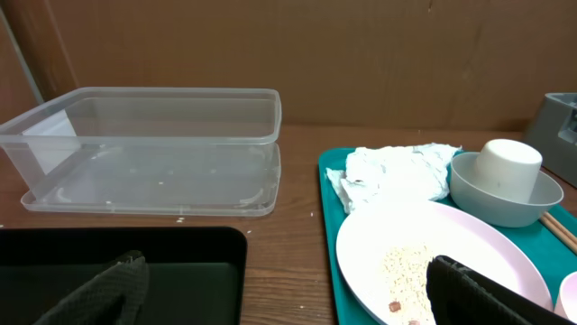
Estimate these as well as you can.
the black tray at pixel column 52, row 258 distance from lens: 28cm
jaw tip to the teal tray at pixel column 550, row 254 distance: 37cm
hand lateral shift for the white cup at pixel column 508, row 162: 25cm to the right
gripper approach distance the white cup at pixel column 508, row 162: 22cm
